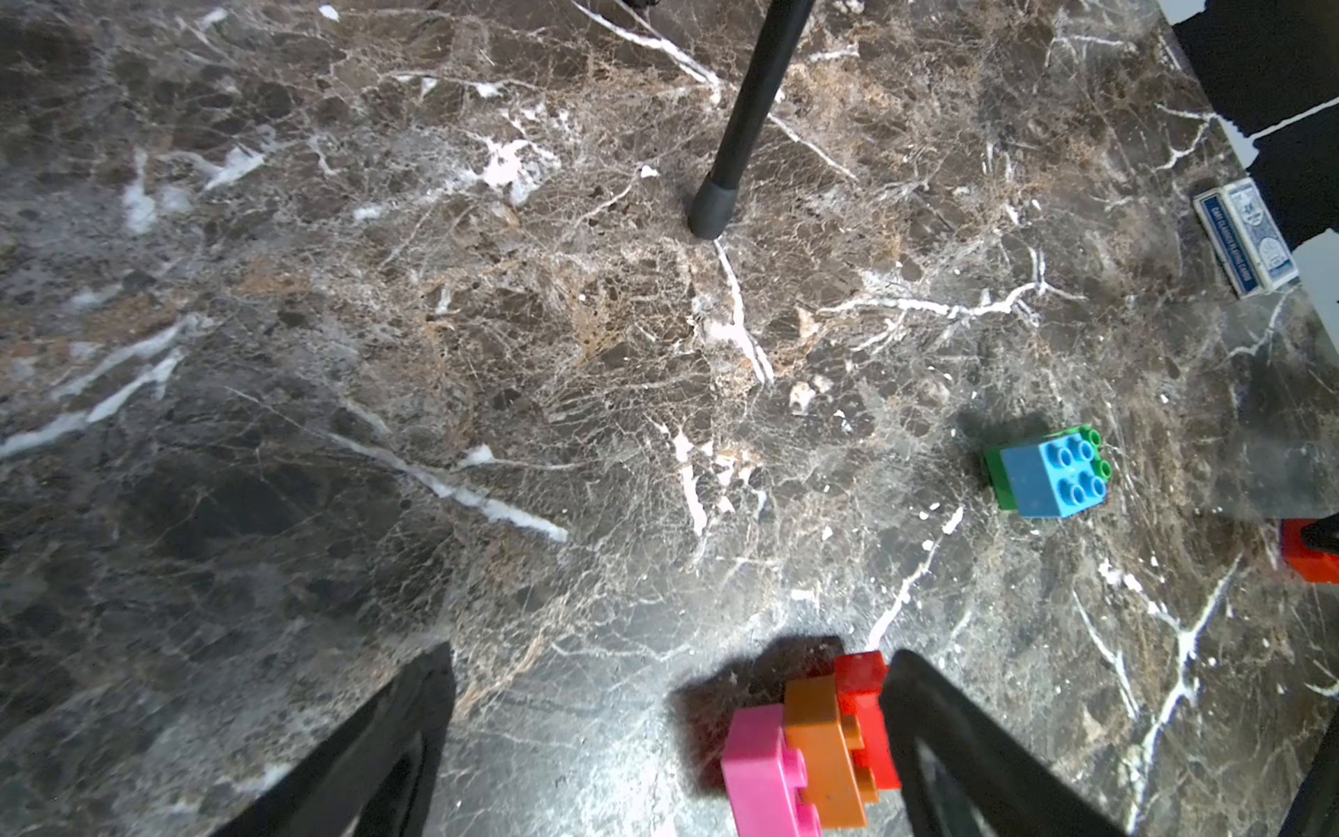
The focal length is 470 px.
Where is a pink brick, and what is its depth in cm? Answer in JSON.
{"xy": [760, 765], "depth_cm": 14.7}
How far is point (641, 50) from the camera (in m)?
0.23
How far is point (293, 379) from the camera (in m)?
0.15
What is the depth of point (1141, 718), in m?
0.26
